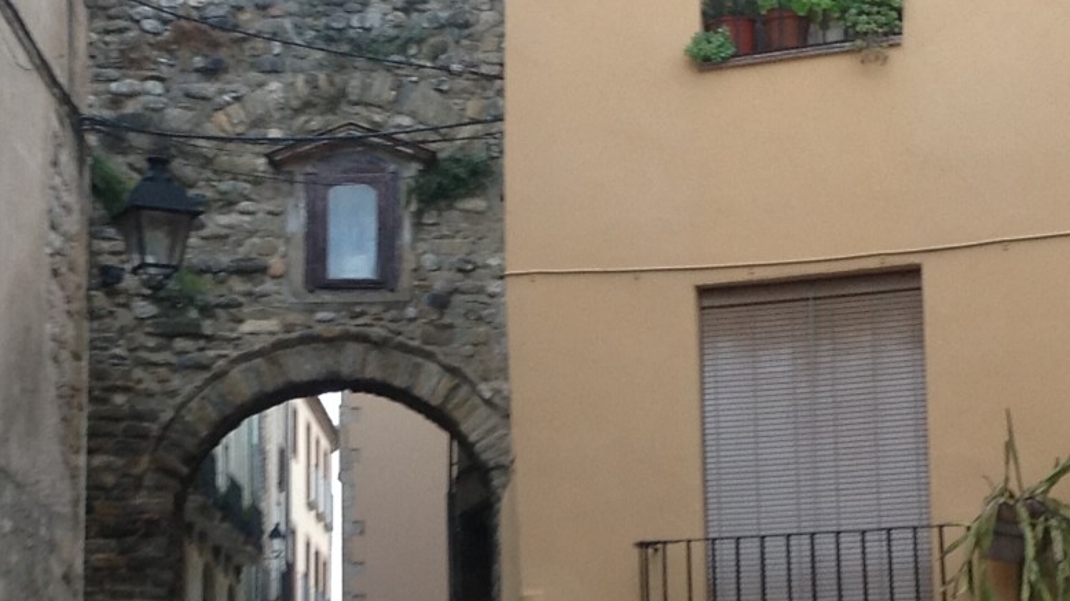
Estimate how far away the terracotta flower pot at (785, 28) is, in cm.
813.3
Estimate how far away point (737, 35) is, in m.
8.15
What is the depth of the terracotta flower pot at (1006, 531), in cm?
718.4
